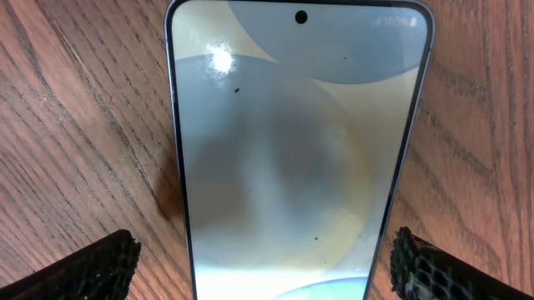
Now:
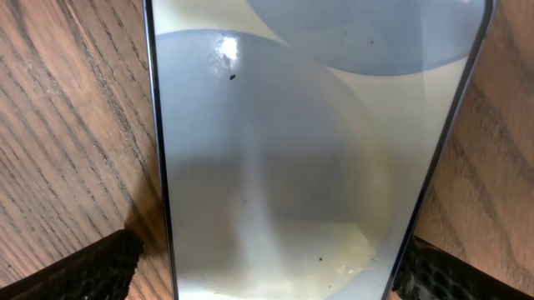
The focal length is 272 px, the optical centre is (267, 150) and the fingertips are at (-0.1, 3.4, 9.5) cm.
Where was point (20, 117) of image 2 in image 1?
[38, 142]
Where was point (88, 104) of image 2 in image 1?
[93, 126]
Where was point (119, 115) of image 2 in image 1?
[119, 133]
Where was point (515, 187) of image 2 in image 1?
[453, 164]
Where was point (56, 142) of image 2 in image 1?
[69, 160]
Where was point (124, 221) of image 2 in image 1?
[130, 222]
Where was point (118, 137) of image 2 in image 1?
[119, 152]
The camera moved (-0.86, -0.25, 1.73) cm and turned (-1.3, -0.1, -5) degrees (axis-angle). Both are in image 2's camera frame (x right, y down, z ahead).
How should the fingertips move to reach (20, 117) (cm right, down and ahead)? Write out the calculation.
Match in image 1: (38, 142)
Lens distortion: small
With the camera's turn undone = (38, 142) rotated by (1.3, 0.1, 5) degrees = (40, 116)
Shift in x = 40 - 20 = 20 px
Pixels from centre = 40 - 267 = -227 px
Depth = (focal length * move right - pixels from centre * move ahead) / shift = (272 * (-0.86) - (-227) * 1.73) / 20 = (-233.92 - (-392.71)) / 20 = 158.79 / 20 = 7.9 cm
Right of the camera = (x - centre x) * depth / focal length = (20 - 267) * 7.9 / 272 = -7.2 cm
Down from the camera = (y - centre y) * depth / focal length = (117 - 150) * 7.9 / 272 = -1.0 cm
Offset = (right, down, depth) - fingertips = (-7.2, -1.0, 7.9) - (-0.1, 3.4, 9.5) = (-7.1, -4.4, -1.6) cm
If I closed now, would that point be between the fingertips? no
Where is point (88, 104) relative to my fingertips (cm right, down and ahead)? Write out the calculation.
Match in image 1: (93, 126)
Lens distortion: small
With the camera's turn undone = (93, 126) rotated by (1.3, 0.1, 5) degrees = (96, 105)
Shift in x = 96 - 88 = 8 px, too small to triangulate
Depth by eye ~ 7.8 cm
Right of the camera = (x - centre x) * depth / focal length = (88 - 267) * 7.8 / 272 = -5.1 cm
Down from the camera = (y - centre y) * depth / focal length = (104 - 150) * 7.8 / 272 = -1.3 cm
Offset = (right, down, depth) - fingertips = (-5.1, -1.3, 7.8) - (-0.1, 3.4, 9.5) = (-5.0, -4.7, -1.7) cm
If I closed now, would that point be between the fingertips? no
